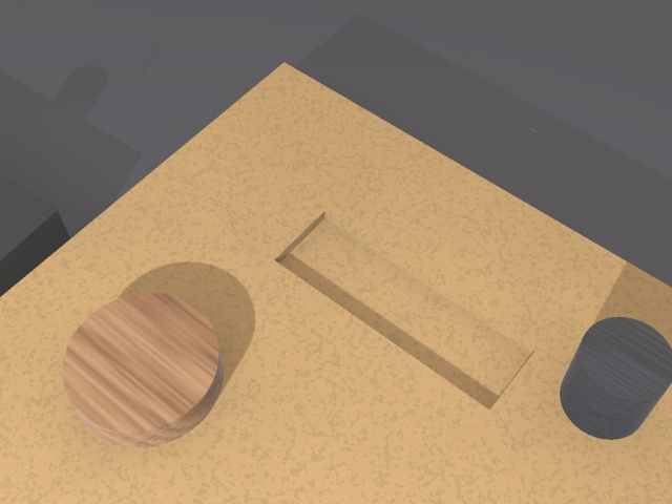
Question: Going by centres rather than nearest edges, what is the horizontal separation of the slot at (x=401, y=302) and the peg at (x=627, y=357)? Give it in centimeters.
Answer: 6 cm

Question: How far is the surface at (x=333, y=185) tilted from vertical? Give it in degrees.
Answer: 90°

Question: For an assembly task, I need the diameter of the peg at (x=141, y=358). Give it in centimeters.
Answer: 4 cm

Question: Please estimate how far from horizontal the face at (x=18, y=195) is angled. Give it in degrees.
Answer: 0°

